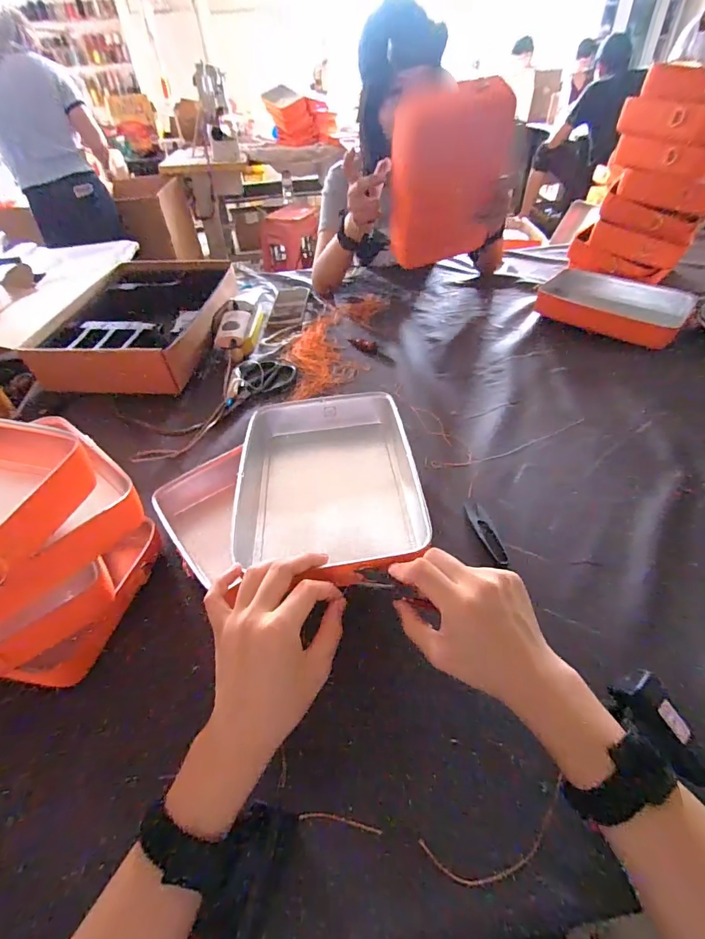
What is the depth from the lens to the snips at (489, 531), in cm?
49.4
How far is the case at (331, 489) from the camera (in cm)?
48.1
